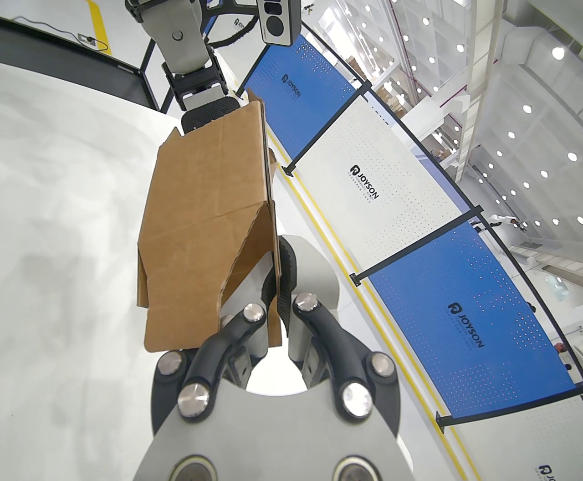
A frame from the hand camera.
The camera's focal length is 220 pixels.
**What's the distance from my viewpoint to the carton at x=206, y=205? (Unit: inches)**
Around 4.4 inches

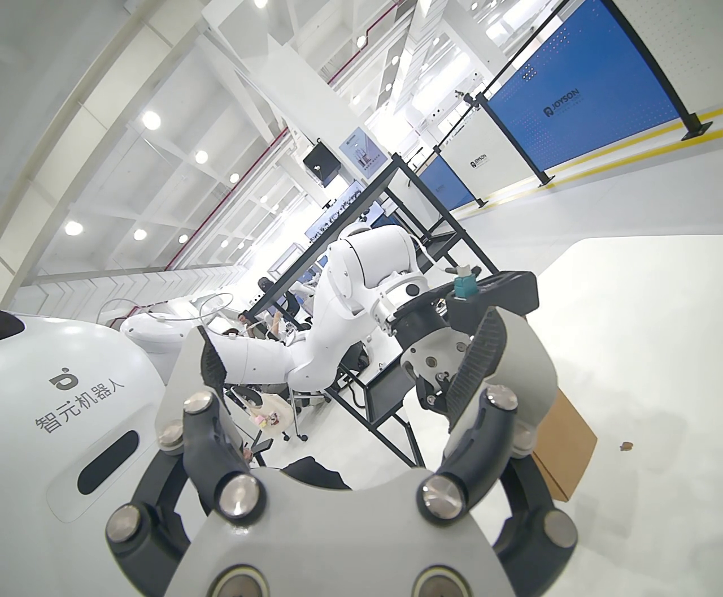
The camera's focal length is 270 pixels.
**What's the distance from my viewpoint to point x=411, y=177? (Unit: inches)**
Around 35.2 inches

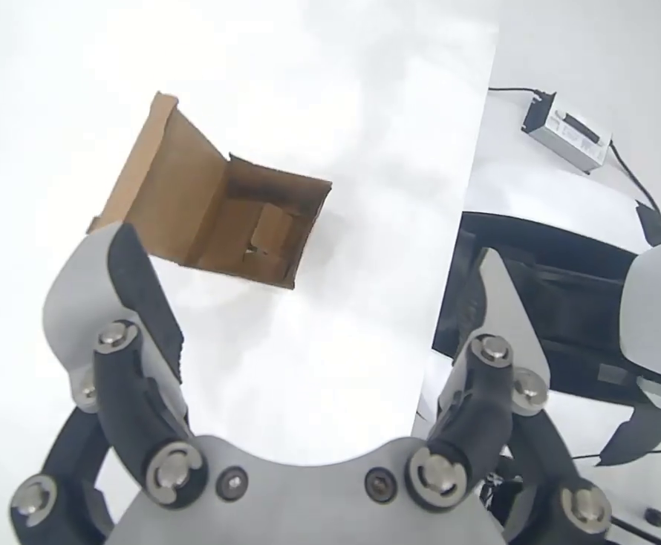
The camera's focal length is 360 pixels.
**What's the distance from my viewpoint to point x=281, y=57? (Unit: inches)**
Around 12.8 inches

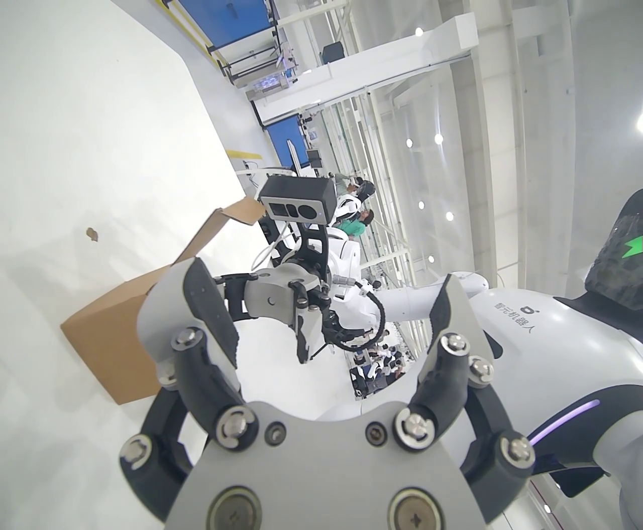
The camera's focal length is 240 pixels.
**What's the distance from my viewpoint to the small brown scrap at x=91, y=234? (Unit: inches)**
Around 8.4 inches

